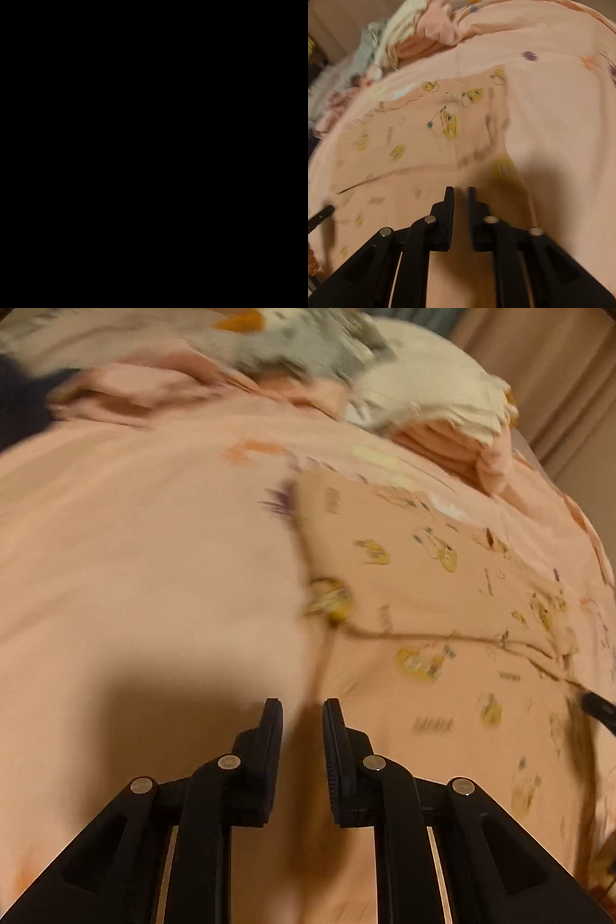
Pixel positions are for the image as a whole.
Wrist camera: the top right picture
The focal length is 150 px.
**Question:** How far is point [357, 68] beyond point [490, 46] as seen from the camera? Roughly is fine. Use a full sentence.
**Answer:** In this image, point [357, 68] is behind point [490, 46] by roughly 11cm.

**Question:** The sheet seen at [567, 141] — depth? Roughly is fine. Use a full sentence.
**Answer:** Along the camera's viewing axis, the sheet seen at [567, 141] is 11cm out.

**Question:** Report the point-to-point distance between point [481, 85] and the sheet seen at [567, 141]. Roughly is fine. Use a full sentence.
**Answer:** Measured in 3D, the distance from point [481, 85] to the sheet seen at [567, 141] is 12cm.

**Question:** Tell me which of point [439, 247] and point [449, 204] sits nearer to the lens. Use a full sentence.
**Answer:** Comparing point [439, 247] with point [449, 204], the nearer to the camera is point [439, 247].

